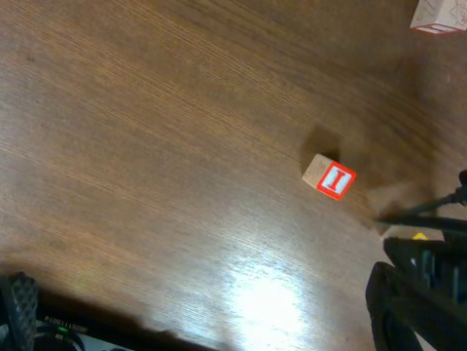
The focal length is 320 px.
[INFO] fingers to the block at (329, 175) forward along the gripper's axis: 19.3 cm
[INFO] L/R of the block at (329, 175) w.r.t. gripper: right
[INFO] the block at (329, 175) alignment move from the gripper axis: 12.8 cm right and 5.7 cm down
